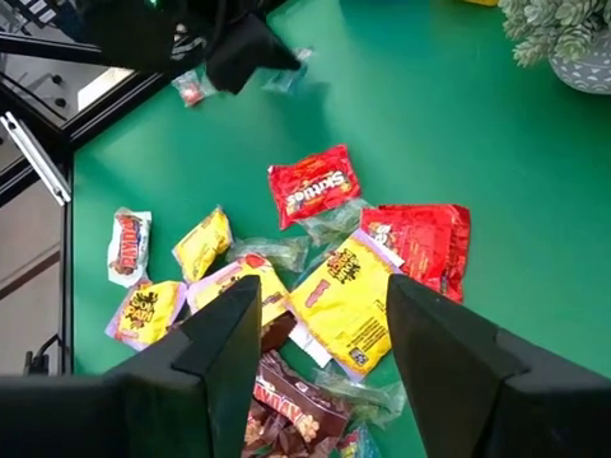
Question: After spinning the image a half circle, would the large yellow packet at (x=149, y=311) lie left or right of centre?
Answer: Right

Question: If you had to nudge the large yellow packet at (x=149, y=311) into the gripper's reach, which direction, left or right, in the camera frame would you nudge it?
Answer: Right

